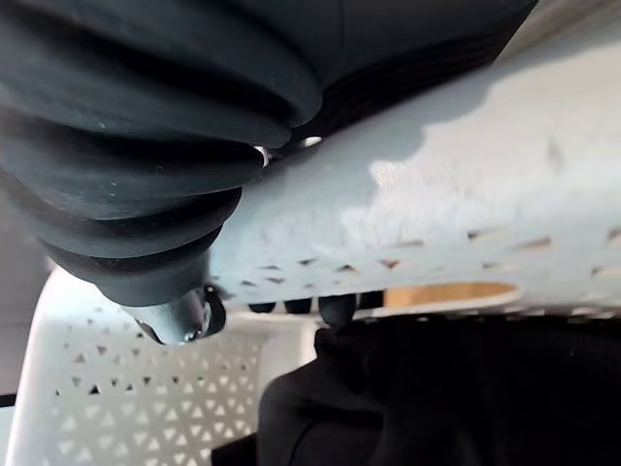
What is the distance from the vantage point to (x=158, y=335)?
0.283 feet

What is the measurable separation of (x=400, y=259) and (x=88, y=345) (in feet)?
0.541

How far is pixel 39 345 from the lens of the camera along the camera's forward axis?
5.48 inches

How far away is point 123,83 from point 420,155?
47 millimetres

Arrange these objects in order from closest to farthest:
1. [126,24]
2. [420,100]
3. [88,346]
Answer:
1. [126,24]
2. [420,100]
3. [88,346]

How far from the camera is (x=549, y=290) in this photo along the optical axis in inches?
3.17

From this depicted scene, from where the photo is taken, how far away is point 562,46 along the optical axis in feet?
0.145

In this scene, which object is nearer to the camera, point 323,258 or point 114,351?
point 323,258

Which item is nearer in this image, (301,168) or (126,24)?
(126,24)

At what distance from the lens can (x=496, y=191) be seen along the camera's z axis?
49mm

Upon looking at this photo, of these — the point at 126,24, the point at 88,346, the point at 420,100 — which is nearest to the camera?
the point at 126,24

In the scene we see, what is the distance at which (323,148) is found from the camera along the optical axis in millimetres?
67

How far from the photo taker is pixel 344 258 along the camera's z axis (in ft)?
0.230

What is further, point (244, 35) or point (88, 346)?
point (88, 346)

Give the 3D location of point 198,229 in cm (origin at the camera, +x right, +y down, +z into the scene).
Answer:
(-2.2, -0.3, 6.1)

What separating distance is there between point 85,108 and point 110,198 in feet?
0.047

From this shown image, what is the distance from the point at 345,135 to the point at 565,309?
0.314 feet

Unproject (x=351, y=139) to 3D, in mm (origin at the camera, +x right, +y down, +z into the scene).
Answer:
(11, -23, 63)

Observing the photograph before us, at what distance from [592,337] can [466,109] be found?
3.83 inches

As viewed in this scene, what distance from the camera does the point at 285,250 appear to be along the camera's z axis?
0.238ft

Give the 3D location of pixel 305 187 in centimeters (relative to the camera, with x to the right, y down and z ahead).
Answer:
(0.1, -1.3, 6.6)

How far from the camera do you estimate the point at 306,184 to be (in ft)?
0.217
